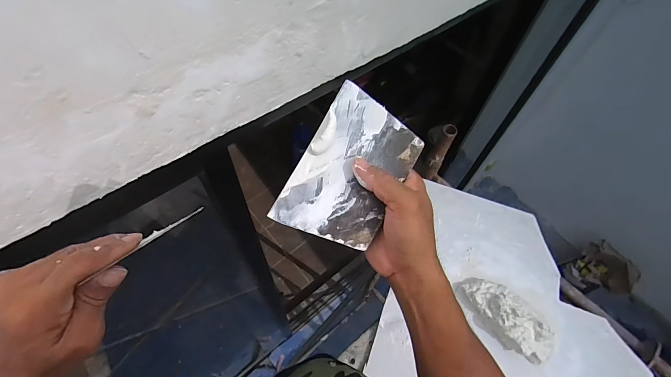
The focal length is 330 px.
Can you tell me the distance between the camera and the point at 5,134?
0.285m

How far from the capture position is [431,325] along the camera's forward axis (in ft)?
1.001

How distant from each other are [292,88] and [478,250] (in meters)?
0.582

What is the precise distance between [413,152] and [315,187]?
9.7 centimetres

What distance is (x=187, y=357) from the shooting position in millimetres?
2172

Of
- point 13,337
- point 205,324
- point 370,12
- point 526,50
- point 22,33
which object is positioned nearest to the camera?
point 13,337

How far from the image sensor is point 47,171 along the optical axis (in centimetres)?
33.1

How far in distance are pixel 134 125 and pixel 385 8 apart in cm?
38.6

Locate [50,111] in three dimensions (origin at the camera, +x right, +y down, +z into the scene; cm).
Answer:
(-25.7, -6.9, 29.5)

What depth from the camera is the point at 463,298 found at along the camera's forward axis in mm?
705

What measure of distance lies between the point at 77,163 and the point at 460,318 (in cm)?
42.1

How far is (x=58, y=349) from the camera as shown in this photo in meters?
0.230

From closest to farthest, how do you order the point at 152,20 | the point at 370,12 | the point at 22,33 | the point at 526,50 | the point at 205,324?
the point at 22,33 < the point at 152,20 < the point at 370,12 < the point at 526,50 < the point at 205,324

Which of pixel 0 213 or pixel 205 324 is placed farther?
pixel 205 324

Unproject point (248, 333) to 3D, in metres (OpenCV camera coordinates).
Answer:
(-0.624, 1.047, 2.366)

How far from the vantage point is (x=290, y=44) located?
16.90 inches

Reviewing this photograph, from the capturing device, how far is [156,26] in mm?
312

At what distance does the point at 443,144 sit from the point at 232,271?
201.8cm

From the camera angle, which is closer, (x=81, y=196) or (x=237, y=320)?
(x=81, y=196)

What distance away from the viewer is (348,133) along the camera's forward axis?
305 millimetres

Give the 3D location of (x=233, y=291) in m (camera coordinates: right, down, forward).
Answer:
(-0.736, 0.744, 2.356)

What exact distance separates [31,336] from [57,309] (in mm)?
21

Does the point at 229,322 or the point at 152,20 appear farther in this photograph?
the point at 229,322
